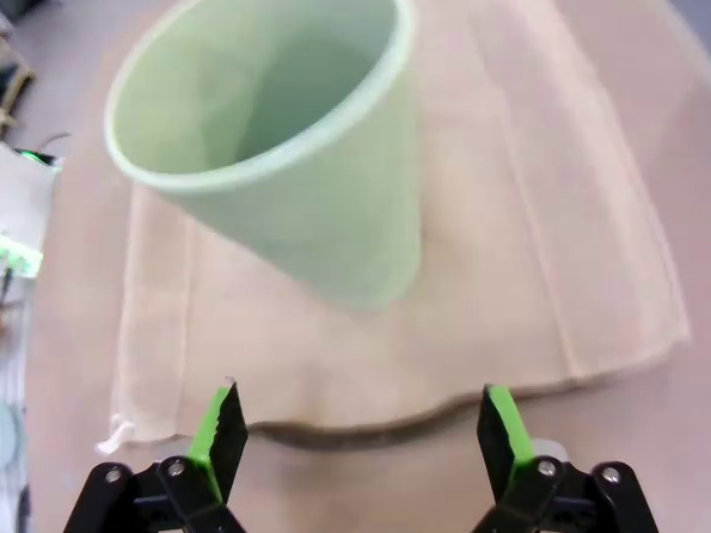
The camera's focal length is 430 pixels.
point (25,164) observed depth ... 455 mm.
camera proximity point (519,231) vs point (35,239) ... Point (519,231).
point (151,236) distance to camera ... 287 mm.
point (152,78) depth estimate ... 113 mm.
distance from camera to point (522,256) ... 217 mm.
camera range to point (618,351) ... 192 mm.
